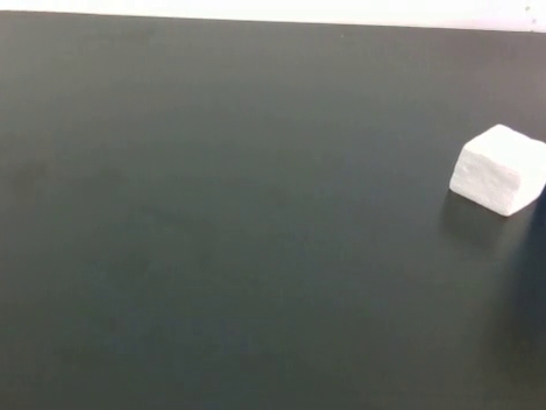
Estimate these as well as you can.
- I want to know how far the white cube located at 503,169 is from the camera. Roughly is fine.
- Its depth is about 35 cm.
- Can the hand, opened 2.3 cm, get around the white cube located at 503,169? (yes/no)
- no
